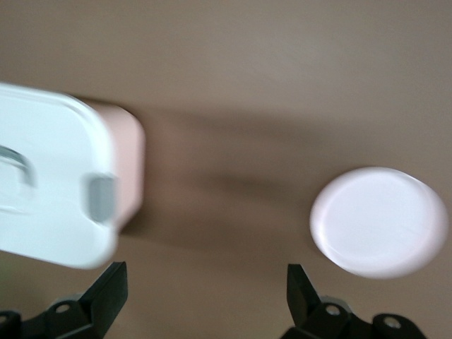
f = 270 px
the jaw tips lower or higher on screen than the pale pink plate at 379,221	Lower
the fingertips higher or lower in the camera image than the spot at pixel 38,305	Higher
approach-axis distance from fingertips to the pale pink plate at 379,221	10.9 inches
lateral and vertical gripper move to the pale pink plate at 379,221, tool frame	Right by 10.4 inches; down by 2.2 inches
